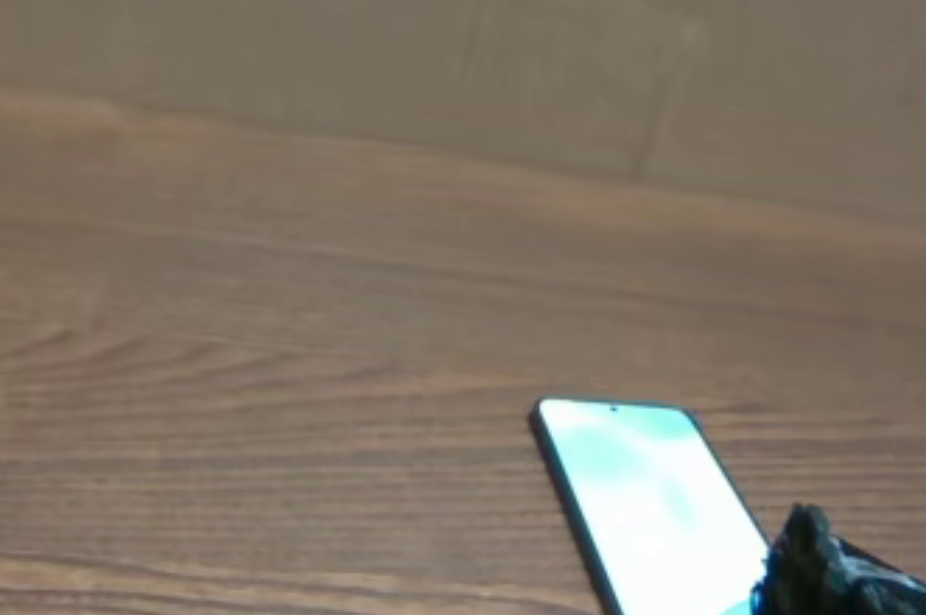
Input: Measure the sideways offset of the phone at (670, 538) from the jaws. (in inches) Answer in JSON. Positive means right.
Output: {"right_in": 4.8}
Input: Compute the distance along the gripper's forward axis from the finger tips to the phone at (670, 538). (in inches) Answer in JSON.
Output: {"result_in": 7.3}
